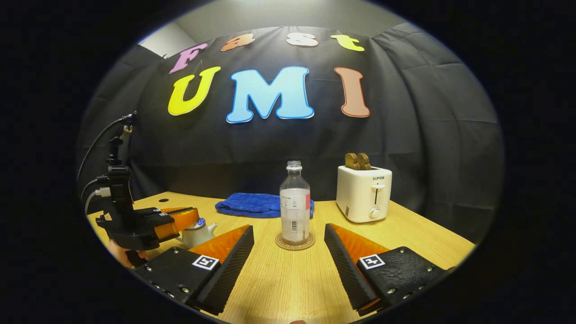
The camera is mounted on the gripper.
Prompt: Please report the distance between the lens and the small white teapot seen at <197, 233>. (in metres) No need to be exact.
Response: 0.20 m

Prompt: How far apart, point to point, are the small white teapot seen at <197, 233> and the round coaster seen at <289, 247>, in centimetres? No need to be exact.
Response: 19 cm

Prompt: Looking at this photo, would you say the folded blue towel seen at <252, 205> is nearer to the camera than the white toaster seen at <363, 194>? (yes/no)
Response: No

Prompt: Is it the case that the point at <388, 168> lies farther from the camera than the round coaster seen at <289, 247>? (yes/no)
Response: Yes

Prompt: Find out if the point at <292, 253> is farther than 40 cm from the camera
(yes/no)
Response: No

